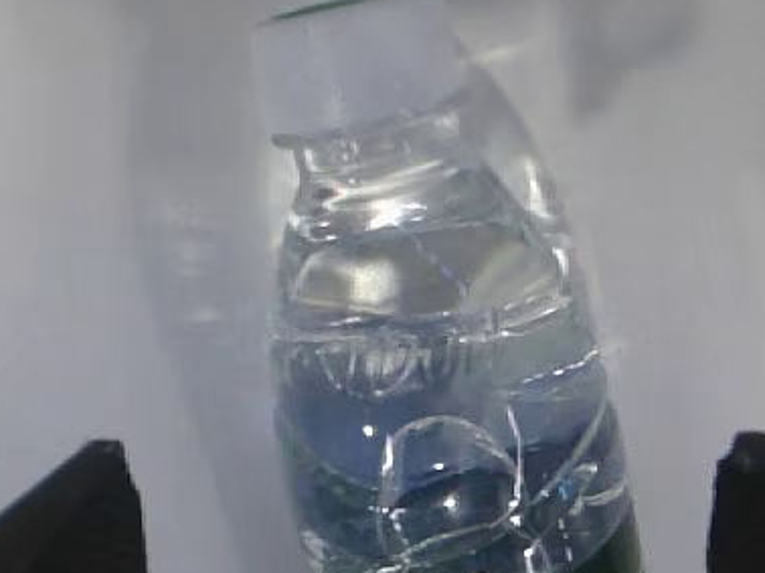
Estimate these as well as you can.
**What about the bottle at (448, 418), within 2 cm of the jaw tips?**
nope

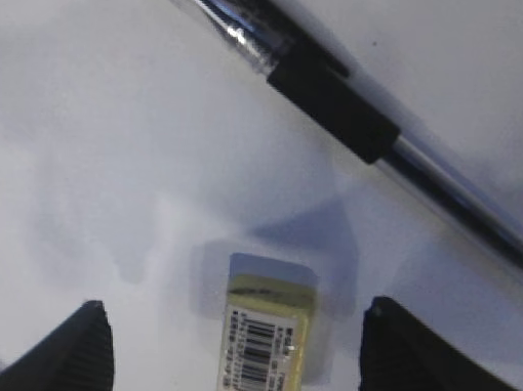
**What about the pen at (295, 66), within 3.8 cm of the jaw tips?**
nope

